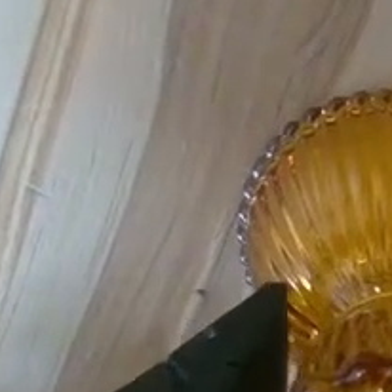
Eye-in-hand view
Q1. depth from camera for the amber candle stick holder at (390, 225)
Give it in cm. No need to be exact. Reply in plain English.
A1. In this image, the depth of the amber candle stick holder at (390, 225) is roughly 11 cm.

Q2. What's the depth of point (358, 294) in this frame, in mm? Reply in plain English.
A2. Seen from the camera, point (358, 294) lies at a depth of 99 mm.

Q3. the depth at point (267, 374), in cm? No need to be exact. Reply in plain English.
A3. The distance between the lens and point (267, 374) is 9 cm.

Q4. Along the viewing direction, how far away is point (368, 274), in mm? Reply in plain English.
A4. In camera coordinates, point (368, 274) has a depth of 101 mm.

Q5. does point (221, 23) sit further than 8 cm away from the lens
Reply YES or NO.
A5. YES

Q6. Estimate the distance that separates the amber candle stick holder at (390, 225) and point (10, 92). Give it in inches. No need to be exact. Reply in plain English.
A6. The estimated distance from point (10, 92) to the amber candle stick holder at (390, 225) is 4 in.

